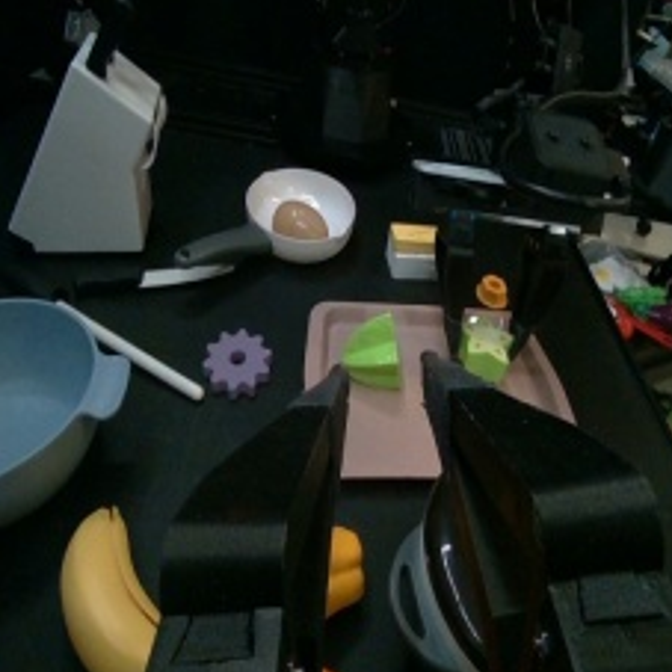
What's the length of the vector from the tray near x=377, y=430 to the white knife block near x=87, y=152? Spell it out.
twelve inches
What's the camera's distance to the brown egg? Spell it out.
eighteen inches
Is the purple gear more than 4 inches in width? (yes/no)
no
For this photo, is the white knife block or the blue bowl closer to the camera?
the blue bowl
Depth reading at the purple gear? Spell it out.
fourteen inches
